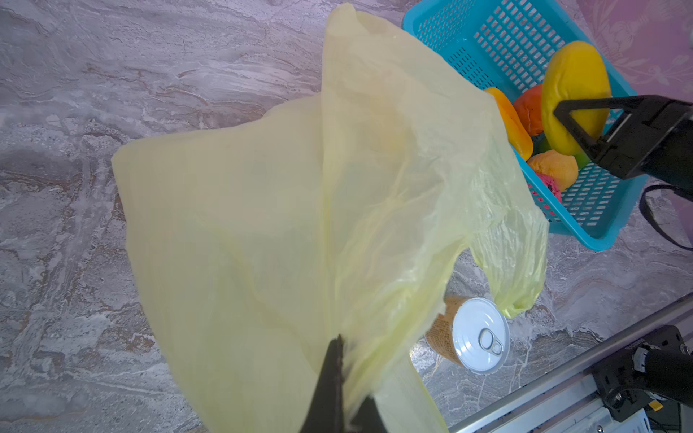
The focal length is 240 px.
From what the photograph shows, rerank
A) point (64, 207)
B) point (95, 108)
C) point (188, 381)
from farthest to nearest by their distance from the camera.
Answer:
point (95, 108) → point (64, 207) → point (188, 381)

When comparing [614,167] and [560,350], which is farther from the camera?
[560,350]

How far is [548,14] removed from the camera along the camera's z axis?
1.200 feet

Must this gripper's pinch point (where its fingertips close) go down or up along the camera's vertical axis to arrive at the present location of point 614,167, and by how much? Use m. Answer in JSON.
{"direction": "up", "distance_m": 0.094}

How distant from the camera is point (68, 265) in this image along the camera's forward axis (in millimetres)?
248

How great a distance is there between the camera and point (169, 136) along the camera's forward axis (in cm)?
28.9

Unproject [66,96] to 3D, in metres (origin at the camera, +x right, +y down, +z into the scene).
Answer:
(-0.320, -0.124, 0.280)

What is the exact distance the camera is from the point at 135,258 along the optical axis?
25.7 centimetres

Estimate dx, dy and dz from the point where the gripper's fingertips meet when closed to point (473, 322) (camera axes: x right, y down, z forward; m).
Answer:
(0.145, 0.064, 0.177)

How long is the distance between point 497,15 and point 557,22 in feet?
0.285

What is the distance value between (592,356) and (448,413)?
10.05 inches

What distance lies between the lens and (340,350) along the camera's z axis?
0.277 feet

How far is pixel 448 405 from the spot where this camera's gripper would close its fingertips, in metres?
0.306

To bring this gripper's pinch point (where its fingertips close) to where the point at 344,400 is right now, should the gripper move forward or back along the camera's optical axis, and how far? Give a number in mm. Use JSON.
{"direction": "back", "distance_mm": 28}

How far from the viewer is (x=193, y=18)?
33.7 cm

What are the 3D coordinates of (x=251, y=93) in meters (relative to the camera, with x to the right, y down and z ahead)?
(-0.126, -0.152, 0.333)

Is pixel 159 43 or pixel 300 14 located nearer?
pixel 159 43

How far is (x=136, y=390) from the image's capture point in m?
0.239

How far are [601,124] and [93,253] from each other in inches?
23.18

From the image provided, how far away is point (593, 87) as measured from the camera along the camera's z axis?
28.0 centimetres

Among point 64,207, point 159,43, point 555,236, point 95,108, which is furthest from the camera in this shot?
point 555,236

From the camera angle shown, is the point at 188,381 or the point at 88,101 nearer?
the point at 188,381

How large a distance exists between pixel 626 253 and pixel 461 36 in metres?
0.468

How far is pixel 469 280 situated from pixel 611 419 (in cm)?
28.2

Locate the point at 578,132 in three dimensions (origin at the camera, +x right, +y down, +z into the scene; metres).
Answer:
(0.267, -0.084, 0.276)

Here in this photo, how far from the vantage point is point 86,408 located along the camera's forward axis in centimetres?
22.9

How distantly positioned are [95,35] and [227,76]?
6.21 inches
